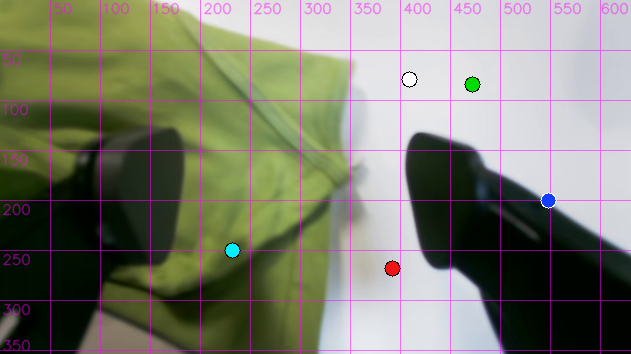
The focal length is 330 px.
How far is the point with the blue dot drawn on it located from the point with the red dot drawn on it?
It comes to 0.103 meters.
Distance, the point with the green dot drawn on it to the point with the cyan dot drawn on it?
They're about 0.176 meters apart.
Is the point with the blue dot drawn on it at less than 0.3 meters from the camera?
Yes.
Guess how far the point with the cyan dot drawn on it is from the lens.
I'd estimate 0.133 meters.
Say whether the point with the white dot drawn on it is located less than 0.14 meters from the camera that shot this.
No.
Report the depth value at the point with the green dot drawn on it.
That's 0.209 meters.
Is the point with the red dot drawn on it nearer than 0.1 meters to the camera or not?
No.
